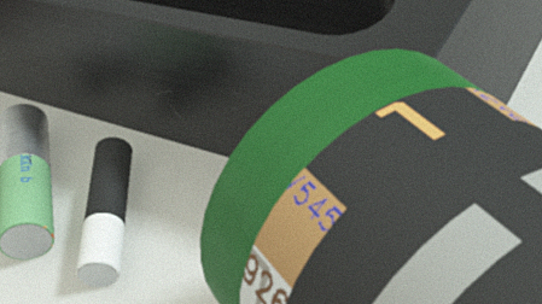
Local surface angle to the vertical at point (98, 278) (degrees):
0
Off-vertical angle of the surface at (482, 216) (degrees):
89
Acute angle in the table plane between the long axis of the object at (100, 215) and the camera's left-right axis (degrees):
87
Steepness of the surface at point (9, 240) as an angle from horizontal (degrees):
90
